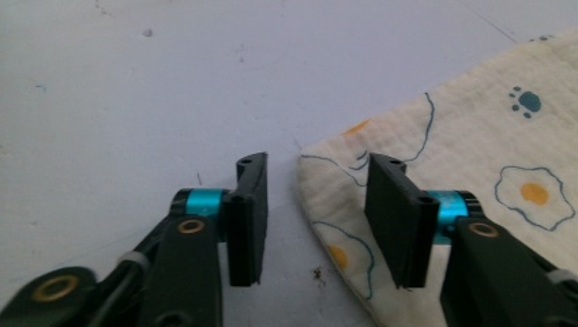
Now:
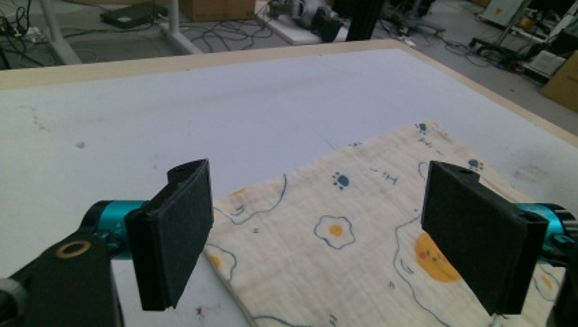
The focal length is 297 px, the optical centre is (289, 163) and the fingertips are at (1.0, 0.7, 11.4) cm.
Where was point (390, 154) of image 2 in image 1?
out of view
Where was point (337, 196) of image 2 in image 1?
[523, 131]
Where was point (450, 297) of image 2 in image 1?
out of view
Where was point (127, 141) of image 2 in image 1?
[203, 27]
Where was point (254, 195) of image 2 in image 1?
[384, 133]
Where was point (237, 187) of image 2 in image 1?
[356, 118]
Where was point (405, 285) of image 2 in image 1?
out of view
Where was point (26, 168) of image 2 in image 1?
[89, 61]
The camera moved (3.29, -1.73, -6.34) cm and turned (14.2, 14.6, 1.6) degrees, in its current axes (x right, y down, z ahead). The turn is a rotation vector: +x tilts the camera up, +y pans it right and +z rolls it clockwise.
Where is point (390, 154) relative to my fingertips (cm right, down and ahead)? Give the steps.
Same point in image 1: out of view, so can't triangulate
Depth by eye ~ 28.8 cm
Right of the camera = (x - centre x) * depth / focal length = (390 - 289) * 28.8 / 297 = 9.8 cm
Down from the camera = (y - centre y) * depth / focal length = (154 - 163) * 28.8 / 297 = -0.9 cm
Offset = (right, down, depth) - fingertips = (9.8, -0.9, 28.8) - (1.0, 0.7, 11.4) = (8.8, -1.6, 17.4) cm
Is that point where the fingertips would close? no
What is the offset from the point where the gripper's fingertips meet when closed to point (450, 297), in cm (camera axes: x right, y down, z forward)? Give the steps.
Same point in image 1: out of view, so can't triangulate
Depth by eye ~ 18.7 cm
Right of the camera ~ 10.3 cm
Down from the camera ~ 8.5 cm
Offset = (right, down, depth) - fingertips = (10.3, 8.5, 18.7) - (1.0, 0.7, 11.4) = (9.3, 7.8, 7.3) cm
Is that point where the fingertips would close? no
